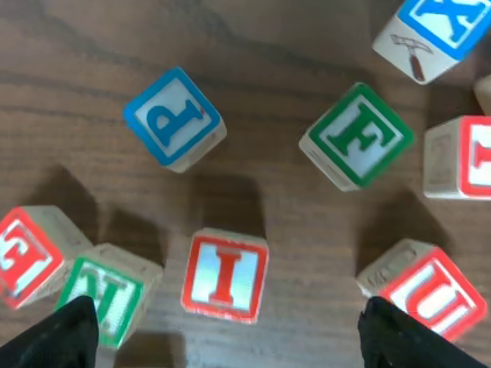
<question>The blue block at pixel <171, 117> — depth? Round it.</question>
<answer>Approximately 0.15 m</answer>
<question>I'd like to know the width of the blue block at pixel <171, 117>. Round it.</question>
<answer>Approximately 0.03 m</answer>
